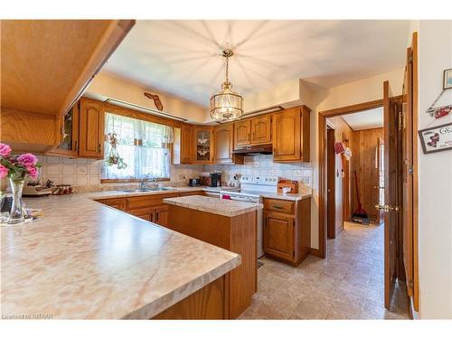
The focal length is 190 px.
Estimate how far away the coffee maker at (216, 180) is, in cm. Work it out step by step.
Opposite edges: (215, 172), (215, 187)
Real size ≈ 29.7 cm
Size in the image = 187 - 172 = 15 px
Distance = focal length × real size / size in the image = 190 × 29.7 / 15 = 376.2 cm
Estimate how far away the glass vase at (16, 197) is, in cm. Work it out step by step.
Opposite edges: (16, 177), (16, 223)
Real size ≈ 25.2 cm
Size in the image = 223 - 177 = 46 px
Distance = focal length × real size / size in the image = 190 × 25.2 / 46 = 104.1 cm
